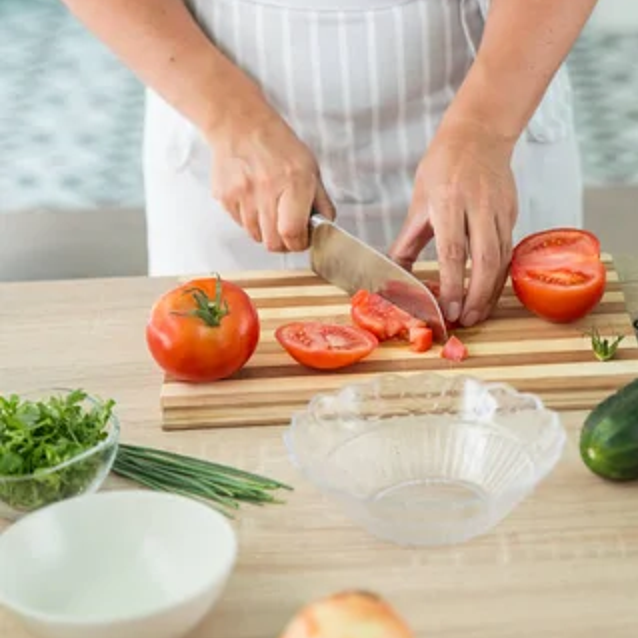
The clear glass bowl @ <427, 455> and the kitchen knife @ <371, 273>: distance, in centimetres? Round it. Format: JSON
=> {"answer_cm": 22}
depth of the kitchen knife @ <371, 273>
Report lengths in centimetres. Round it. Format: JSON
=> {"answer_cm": 169}
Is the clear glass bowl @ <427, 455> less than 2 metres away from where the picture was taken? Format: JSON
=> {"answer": true}
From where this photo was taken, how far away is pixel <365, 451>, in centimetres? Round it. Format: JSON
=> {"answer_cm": 150}
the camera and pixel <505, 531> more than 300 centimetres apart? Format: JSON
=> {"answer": false}
